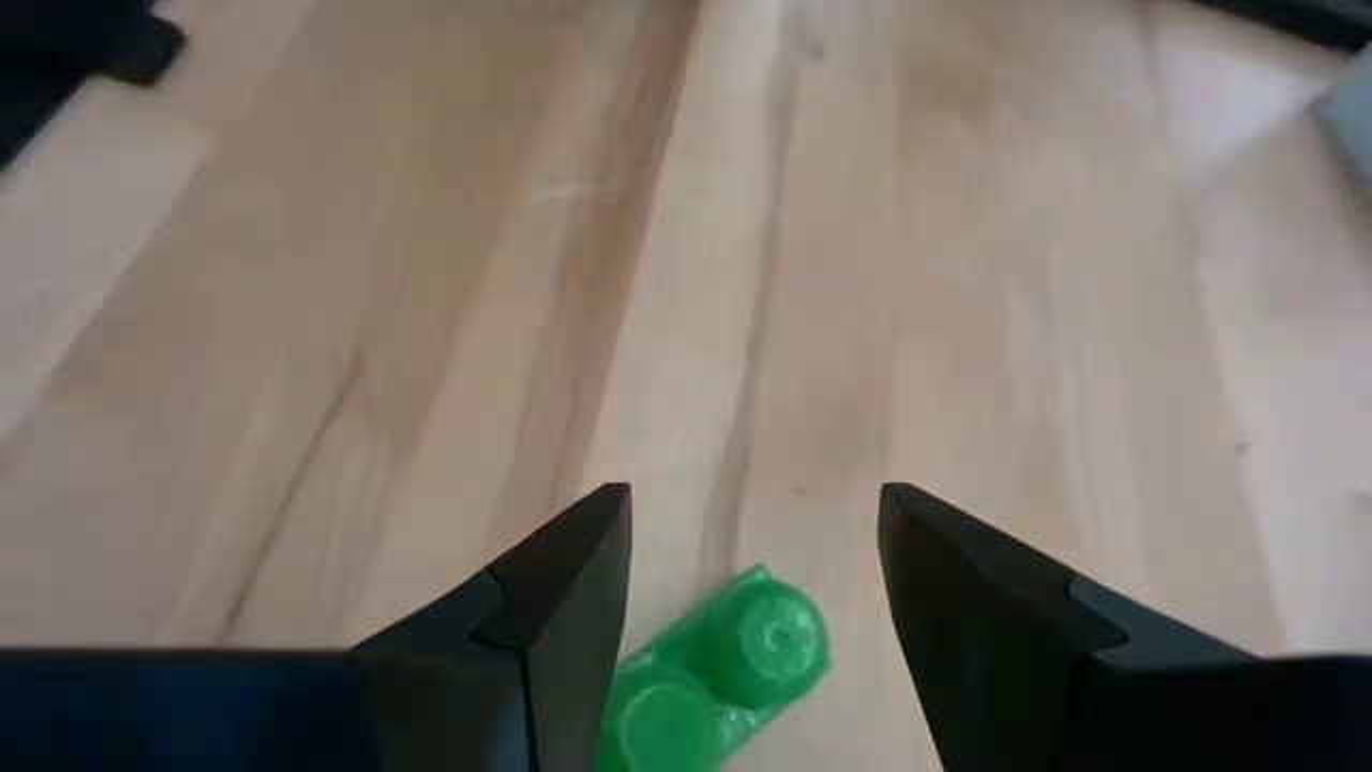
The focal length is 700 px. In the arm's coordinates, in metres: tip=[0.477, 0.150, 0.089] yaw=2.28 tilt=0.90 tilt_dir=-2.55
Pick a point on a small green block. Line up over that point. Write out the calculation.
Small green block: pixel (719, 665)
Where the gripper would land: (696, 604)
Gap right in the picture ~ 0.005 m
Gap up in the picture ~ -0.015 m
Picture right, in the arm's axes = (cos(yaw), sin(yaw)) = (cos(2.28), sin(2.28)) = (-0.651, 0.759)
Picture up, in the arm's axes = (-sin(yaw), cos(yaw)) = (-0.759, -0.651)
Move = gap right * picture right + gap up * picture up = 0.005 * (-0.651, 0.759) + (-0.015) * (-0.759, -0.651) = (0.008, 0.014) m
New position = tip + move = (0.477, 0.150) + (0.008, 0.014) = (0.485, 0.164) m
Distance to move = sqrt(0.008**2 + 0.014**2) = 0.016 m
Lined up before moving (within 0.02 m)? 0.016 < 0.02, so yes
